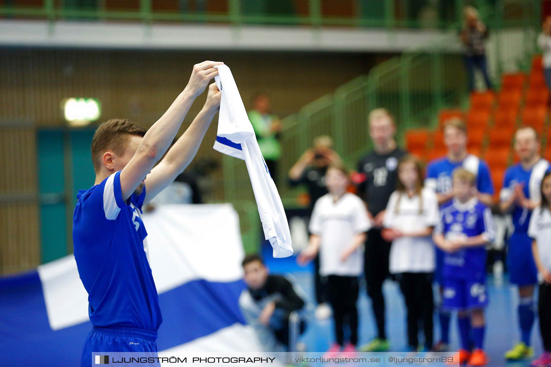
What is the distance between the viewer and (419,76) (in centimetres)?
2398

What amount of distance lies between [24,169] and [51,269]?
48.6ft

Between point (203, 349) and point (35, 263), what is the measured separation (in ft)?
47.4

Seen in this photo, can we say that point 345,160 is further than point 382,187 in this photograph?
Yes

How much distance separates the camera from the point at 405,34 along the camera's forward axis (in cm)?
2534

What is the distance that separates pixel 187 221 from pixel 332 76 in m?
17.2

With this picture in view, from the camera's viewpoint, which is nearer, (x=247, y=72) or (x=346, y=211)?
(x=346, y=211)

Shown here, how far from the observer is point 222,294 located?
9.58 m

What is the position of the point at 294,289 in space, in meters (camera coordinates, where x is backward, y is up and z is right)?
(-9.65, -0.90, 0.16)

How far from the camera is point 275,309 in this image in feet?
29.7

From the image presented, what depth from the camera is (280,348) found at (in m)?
9.32

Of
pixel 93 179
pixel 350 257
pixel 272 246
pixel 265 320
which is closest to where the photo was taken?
pixel 272 246

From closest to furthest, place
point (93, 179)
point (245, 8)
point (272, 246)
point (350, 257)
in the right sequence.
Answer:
point (272, 246) → point (350, 257) → point (93, 179) → point (245, 8)

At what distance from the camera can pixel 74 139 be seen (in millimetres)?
23578

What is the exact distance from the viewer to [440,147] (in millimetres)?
20812

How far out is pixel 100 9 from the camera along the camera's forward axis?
22.0 meters

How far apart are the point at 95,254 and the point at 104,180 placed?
0.93ft

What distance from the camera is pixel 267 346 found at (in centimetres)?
920

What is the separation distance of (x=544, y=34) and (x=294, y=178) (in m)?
4.85

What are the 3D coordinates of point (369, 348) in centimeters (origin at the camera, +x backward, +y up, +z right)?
(-1048, -152, 86)

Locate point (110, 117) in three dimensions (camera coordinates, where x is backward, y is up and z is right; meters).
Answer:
(-24.62, 1.43, -3.57)

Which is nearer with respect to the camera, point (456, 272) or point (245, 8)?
point (456, 272)

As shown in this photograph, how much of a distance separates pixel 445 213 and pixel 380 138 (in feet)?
5.07
